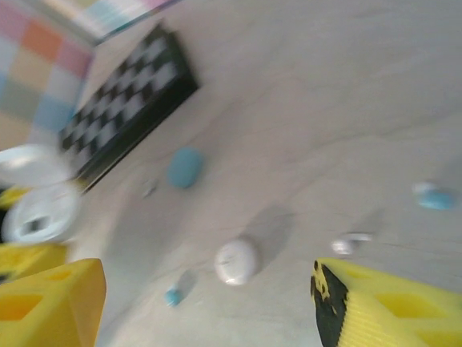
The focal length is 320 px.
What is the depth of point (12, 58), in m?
0.763
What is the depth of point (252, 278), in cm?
34.9
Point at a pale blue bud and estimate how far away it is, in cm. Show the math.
Position in the image: (434, 196)
Endpoints: (427, 208), (438, 187)
Size in the image = sqrt((438 - 427)^2 + (208 - 187)^2) = 24 px
True size ≈ 2.0 cm
Distance from the camera = focal length * true size / size in the image = 320 * 2.0 / 24 = 26.7 cm
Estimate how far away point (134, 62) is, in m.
0.607
